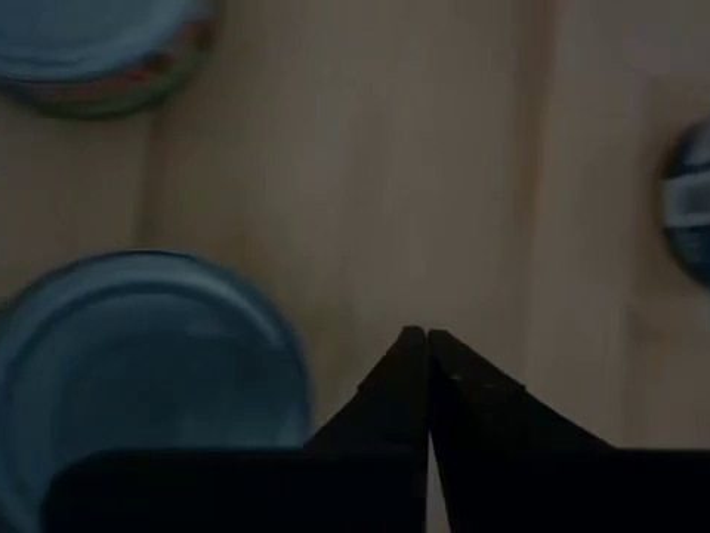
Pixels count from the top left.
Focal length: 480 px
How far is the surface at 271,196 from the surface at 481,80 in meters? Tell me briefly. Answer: About 0.089 metres, straight-line.
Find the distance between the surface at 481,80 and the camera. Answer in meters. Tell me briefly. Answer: Roughly 0.176 metres from the viewpoint.
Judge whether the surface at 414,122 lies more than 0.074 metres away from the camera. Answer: yes
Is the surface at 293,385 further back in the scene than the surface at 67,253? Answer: no
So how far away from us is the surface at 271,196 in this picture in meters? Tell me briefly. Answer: 0.161 metres from the camera.
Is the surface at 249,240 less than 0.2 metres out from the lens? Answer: yes
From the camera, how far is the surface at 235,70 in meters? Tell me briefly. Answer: It's 0.160 metres away.
